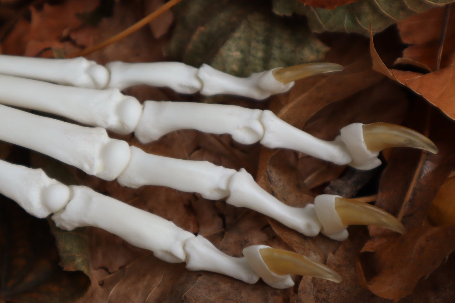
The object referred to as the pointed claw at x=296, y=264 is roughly 0.02 m long.
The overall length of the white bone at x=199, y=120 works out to 0.03 m.
